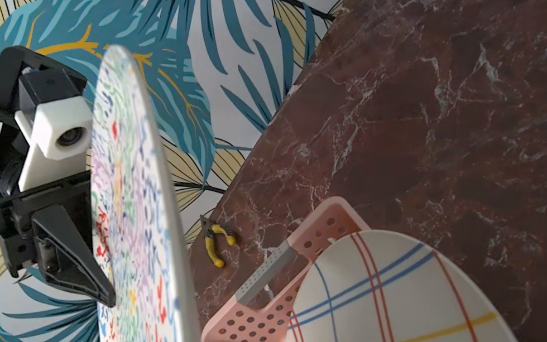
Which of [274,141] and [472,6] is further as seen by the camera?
[274,141]

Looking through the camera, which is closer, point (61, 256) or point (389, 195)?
point (61, 256)

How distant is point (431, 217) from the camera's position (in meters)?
0.379

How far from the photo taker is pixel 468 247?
0.341m

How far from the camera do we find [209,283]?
1.923ft

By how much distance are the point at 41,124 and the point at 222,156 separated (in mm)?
550

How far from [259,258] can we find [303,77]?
315 millimetres

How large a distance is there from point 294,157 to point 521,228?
31.6 cm

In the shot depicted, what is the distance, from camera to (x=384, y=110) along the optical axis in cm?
50.0

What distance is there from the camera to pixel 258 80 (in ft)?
2.471

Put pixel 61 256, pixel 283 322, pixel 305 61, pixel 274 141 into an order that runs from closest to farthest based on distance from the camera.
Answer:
pixel 61 256 < pixel 283 322 < pixel 274 141 < pixel 305 61

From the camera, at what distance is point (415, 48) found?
20.28 inches

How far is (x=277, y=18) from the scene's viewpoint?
737 mm

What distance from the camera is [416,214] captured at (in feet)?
1.283

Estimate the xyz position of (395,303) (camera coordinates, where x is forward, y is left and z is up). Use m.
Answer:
(0.267, -0.080, -0.085)

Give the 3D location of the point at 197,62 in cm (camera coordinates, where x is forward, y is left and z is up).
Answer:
(68.9, 14.3, 18.1)

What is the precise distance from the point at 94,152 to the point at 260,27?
0.576 metres

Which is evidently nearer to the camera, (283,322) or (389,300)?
(389,300)

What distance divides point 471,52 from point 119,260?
41.4 cm

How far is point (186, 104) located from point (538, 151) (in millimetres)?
523

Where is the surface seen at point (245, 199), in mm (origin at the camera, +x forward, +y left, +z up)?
(630, 50, -45)

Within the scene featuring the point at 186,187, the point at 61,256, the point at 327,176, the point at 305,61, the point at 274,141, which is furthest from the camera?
the point at 305,61

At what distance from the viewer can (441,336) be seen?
0.231 metres
